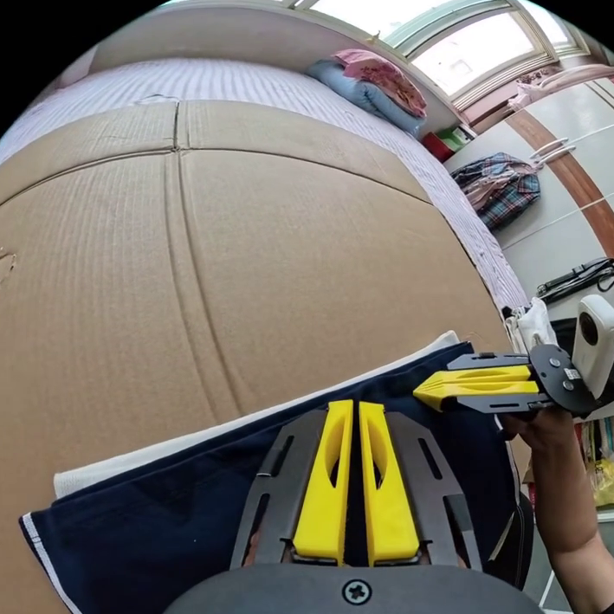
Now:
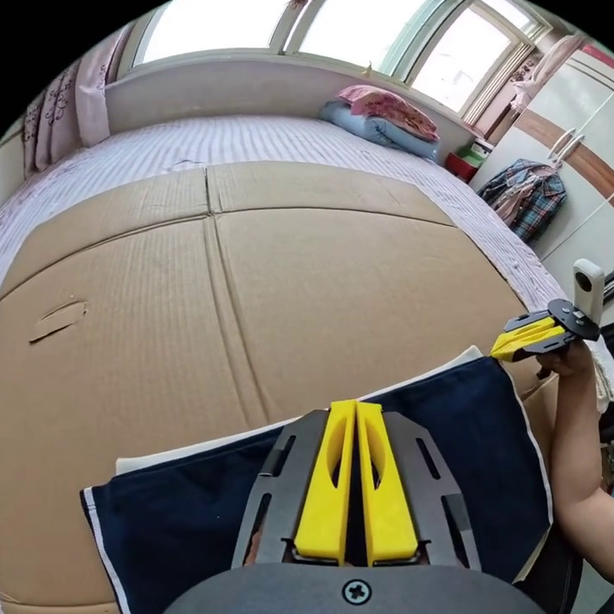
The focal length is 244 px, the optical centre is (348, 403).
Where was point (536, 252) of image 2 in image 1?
[499, 242]
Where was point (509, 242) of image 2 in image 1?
[477, 228]
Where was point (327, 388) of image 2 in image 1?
[307, 368]
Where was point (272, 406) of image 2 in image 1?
[243, 391]
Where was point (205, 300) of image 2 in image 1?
[159, 250]
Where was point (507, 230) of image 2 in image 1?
[476, 217]
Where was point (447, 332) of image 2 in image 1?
[424, 313]
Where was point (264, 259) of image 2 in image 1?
[234, 206]
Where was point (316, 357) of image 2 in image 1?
[294, 330]
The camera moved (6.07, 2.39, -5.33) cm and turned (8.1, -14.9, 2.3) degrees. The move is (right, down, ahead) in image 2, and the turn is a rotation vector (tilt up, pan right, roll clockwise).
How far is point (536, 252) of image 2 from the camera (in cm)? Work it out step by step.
In image 1: (499, 242)
Lens distortion: too large to triangulate
Depth ≈ 195.0 cm
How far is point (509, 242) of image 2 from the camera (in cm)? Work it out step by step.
In image 1: (477, 228)
Lens distortion: too large to triangulate
Depth ≈ 118.9 cm
